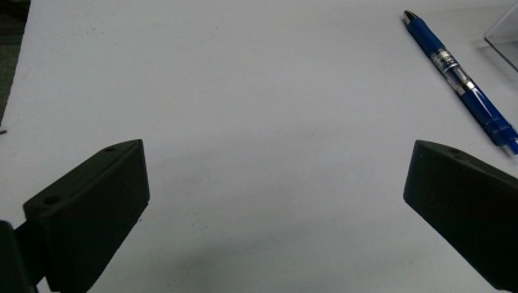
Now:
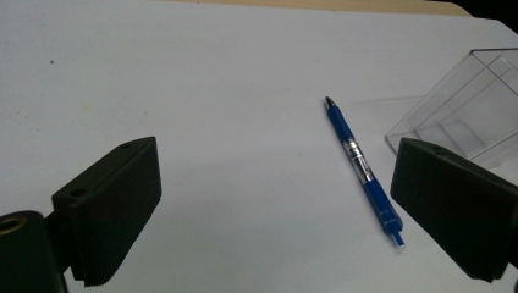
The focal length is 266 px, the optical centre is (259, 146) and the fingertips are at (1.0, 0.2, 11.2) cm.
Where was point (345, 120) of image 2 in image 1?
[432, 31]
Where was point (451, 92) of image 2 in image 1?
out of view
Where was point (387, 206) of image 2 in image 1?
[497, 114]
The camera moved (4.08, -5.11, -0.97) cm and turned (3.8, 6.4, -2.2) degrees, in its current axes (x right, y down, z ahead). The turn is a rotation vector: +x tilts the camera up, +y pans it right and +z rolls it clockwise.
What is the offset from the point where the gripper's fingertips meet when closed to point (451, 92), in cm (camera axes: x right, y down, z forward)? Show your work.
Same point in image 1: out of view, so can't triangulate
Depth by eye ≈ 19.7 cm
Right of the camera ≈ 14.4 cm
Down from the camera ≈ -4.1 cm
Offset = (right, down, depth) − fingertips = (14.4, -4.1, 19.7) − (1.0, 0.2, 11.2) = (13.4, -4.3, 8.5) cm
Would the fingertips close on that exact spot? no
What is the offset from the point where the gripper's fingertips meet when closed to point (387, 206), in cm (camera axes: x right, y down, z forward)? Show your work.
Same point in image 1: (497, 114)
Lens distortion: small
Without the rotation = (497, 114) rotated by (-3.8, -6.4, 2.2) degrees = (448, 142)
Disparity in y = 142 − 206 = -64 px
Pixels from centre = 142 − 146 = -4 px
Depth = (focal length × move down − pixels from centre × move ahead) / disparity = (266 × (-5.11) − (-4) × (-0.97)) / (-64) = (-1359.26 − 3.88) / (-64) = -1363.14 / (-64) = 21.3 cm
Right of the camera = (x − centre x) × depth / focal length = (387 − 259) × 21.3 / 266 = 10.2 cm
Down from the camera = (y − centre y) × depth / focal length = (206 − 146) × 21.3 / 266 = 4.8 cm
Offset = (right, down, depth) − fingertips = (10.2, 4.8, 21.3) − (1.0, 0.2, 11.2) = (9.2, 4.6, 10.1) cm
Would the fingertips close on that exact spot? no
